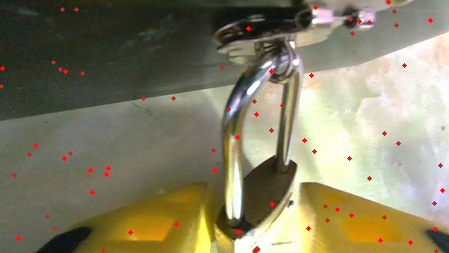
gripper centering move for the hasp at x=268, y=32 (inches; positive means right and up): +0.1, +2.0
